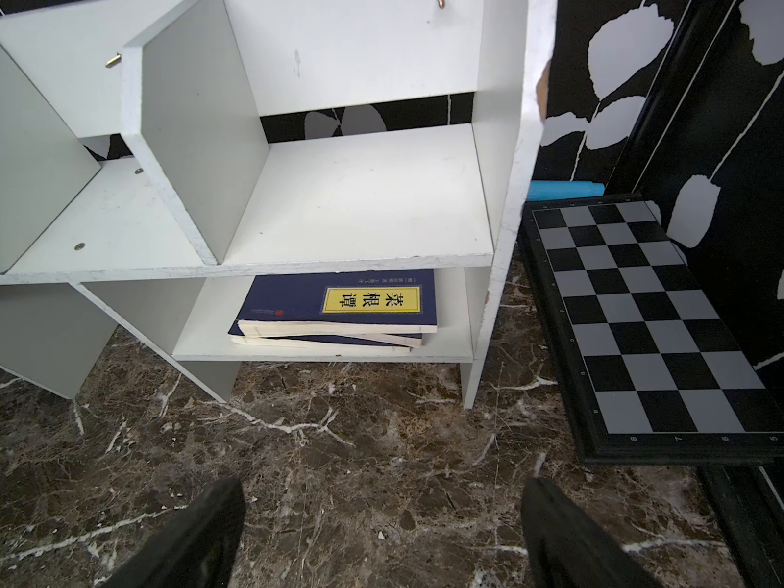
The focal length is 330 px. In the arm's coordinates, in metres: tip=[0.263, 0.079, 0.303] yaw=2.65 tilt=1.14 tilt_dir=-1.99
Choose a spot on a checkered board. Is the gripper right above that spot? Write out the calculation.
Checkered board: pixel (667, 397)
Going straight down, the gripper lands at: (424, 557)
Offset right in the picture: about 0.258 m
Offset up in the picture: about 0.124 m
Picture right, in the arm's axes = (cos(yaw), sin(yaw)) = (cos(2.65), sin(2.65)) = (-0.882, 0.472)
Picture up, in the arm's axes = (-sin(yaw), cos(yaw)) = (-0.472, -0.882)
Move = offset right * picture right + offset up * picture up = 0.258 * (-0.882, 0.472) + 0.124 * (-0.472, -0.882) = (-0.286, 0.012) m
New position = tip + move = (0.263, 0.079) + (-0.286, 0.012) = (-0.023, 0.091) m
Length of the move = sqrt((-0.286)^2 + 0.012^2) = 0.286 m
Lined up (within 0.02 m)? 0.286 >= 0.02, so no
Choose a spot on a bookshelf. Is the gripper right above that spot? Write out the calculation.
Bookshelf: pixel (220, 209)
Going straight down, the gripper lands at: (424, 557)
Offset right in the picture: about -0.116 m
Offset up in the picture: about 0.168 m
Picture right, in the arm's axes = (cos(yaw), sin(yaw)) = (cos(2.65), sin(2.65)) = (-0.882, 0.472)
Picture up, in the arm's axes = (-sin(yaw), cos(yaw)) = (-0.472, -0.882)
Move = offset right * picture right + offset up * picture up = -0.116 * (-0.882, 0.472) + 0.168 * (-0.472, -0.882) = (0.023, -0.203) m
New position = tip + move = (0.263, 0.079) + (0.023, -0.203) = (0.286, -0.124) m
Length of the move = sqrt(0.023^2 + (-0.203)^2) = 0.204 m
Lined up (within 0.02 m)? 0.204 >= 0.02, so no
